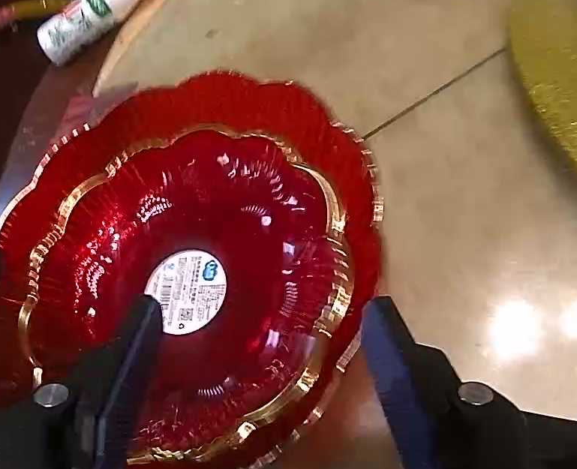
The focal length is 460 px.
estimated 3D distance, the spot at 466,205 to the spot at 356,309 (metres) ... 0.111
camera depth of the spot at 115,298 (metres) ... 0.226
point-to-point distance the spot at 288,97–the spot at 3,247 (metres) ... 0.172
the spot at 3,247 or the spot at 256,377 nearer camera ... spot at 256,377
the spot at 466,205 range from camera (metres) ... 0.236
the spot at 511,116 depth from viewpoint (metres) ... 0.251
